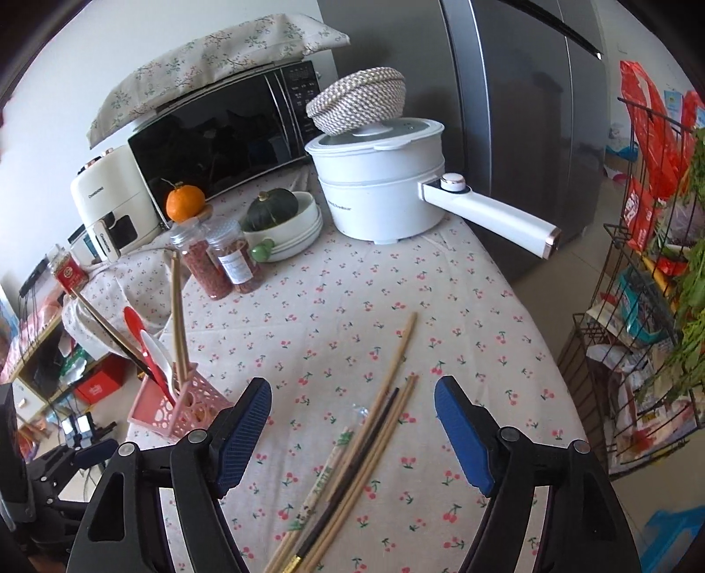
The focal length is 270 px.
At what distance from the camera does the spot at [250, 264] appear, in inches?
16.4 in
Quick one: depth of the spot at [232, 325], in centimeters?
39.3 cm
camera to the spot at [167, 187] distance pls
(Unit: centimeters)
45.4 cm
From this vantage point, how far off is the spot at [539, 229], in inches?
9.5 in
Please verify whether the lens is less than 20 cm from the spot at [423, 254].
no
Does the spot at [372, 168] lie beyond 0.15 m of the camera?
yes
